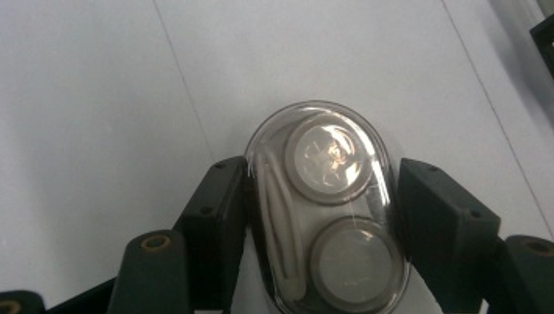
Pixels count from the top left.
> Estimate the camera's range to the spot at pixel (367,30).
Around 115 mm.
> Is the spot at pixel (301,47) nearer to the camera than the spot at pixel (283,289), or the other way round?
The spot at pixel (283,289).
> is the spot at pixel (376,7) closer than 70 mm to the camera
No.
> Is the spot at pixel (373,194) more in the foreground than the spot at pixel (88,267)?
Yes.
> Where along the depth axis is the spot at pixel (231,27), counting from the camera?
Around 118 mm.
